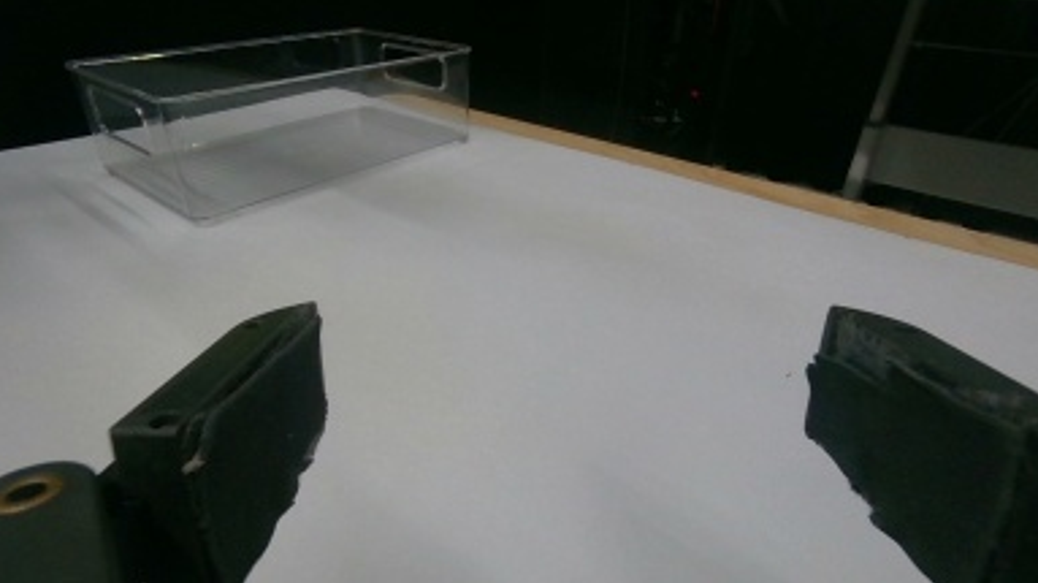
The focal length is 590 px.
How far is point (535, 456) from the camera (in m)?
0.213
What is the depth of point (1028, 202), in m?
1.240
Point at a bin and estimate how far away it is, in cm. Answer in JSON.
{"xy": [269, 107], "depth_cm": 37.1}
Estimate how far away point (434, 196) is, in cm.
41.4
